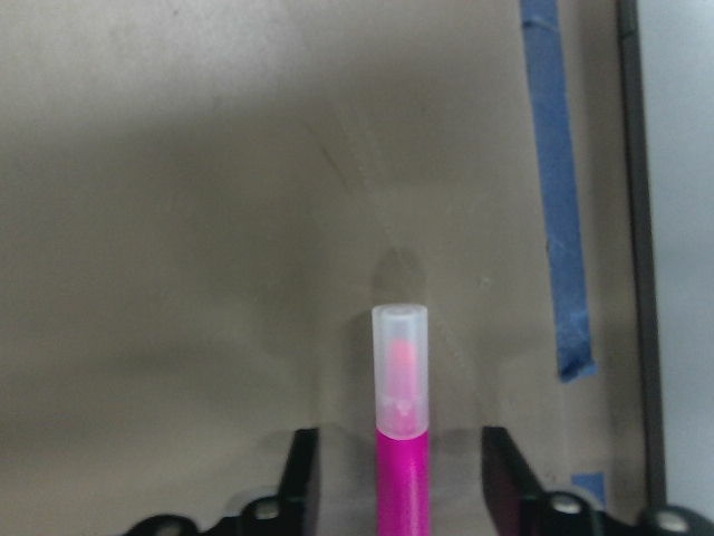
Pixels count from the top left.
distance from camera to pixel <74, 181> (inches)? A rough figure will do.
I'd say 6 in.
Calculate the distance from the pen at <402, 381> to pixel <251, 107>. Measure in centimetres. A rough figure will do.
9 cm
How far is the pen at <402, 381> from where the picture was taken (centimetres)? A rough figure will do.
14 cm, roughly.
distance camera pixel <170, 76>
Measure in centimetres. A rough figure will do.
14 cm or so.
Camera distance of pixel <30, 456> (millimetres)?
Its depth is about 159 mm.
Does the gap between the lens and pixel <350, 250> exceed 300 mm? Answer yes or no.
No
